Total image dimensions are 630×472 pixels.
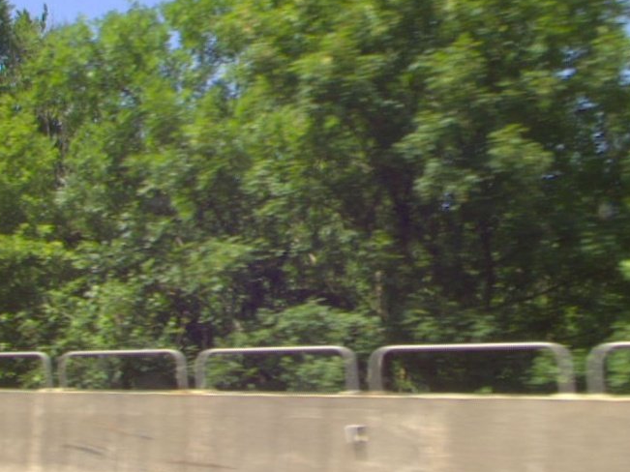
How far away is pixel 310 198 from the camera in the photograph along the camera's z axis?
52.1 ft

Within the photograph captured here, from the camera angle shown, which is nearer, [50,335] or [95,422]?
[95,422]

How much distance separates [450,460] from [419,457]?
293mm

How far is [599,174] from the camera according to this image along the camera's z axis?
1477cm

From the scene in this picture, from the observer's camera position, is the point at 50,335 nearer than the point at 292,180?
No

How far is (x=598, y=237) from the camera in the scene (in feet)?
41.9

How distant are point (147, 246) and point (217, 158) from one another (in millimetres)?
3834

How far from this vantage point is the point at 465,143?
14.3 meters

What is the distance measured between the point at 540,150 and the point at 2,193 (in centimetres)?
1108

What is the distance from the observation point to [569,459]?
7.30 meters

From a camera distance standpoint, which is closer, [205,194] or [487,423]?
[487,423]

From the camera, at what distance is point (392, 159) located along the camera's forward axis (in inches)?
510

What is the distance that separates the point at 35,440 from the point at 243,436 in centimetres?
275

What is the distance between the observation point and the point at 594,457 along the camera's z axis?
7.23 meters

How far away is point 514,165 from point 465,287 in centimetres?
354

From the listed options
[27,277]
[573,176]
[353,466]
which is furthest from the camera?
[27,277]

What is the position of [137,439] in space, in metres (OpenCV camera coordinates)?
(-1.80, 1.97, 9.34)

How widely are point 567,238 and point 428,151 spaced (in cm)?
364

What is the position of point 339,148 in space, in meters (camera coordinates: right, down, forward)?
(0.36, -1.29, 15.19)

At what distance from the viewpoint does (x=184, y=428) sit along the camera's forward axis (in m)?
9.09

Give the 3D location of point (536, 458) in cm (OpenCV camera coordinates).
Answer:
(173, 168, 741)

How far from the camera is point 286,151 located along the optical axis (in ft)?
56.2

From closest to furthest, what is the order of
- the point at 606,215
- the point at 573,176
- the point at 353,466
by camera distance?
the point at 353,466, the point at 606,215, the point at 573,176
